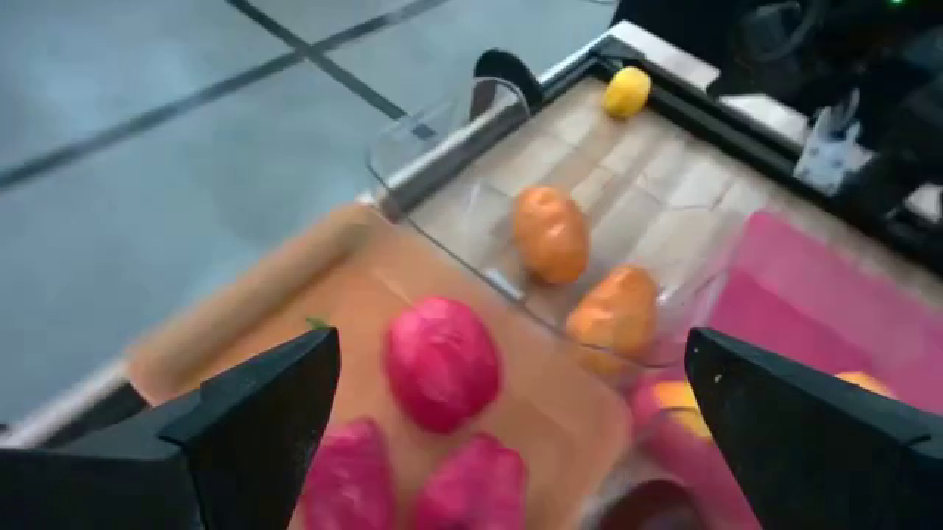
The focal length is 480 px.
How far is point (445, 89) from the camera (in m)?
2.003
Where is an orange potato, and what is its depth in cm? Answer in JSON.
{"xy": [551, 234], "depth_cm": 39.1}
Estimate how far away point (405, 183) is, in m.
0.443
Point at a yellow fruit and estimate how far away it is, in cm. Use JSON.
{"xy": [629, 86], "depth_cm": 56.5}
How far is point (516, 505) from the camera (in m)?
0.263
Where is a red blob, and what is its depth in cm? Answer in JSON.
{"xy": [444, 365], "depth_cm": 29.3}
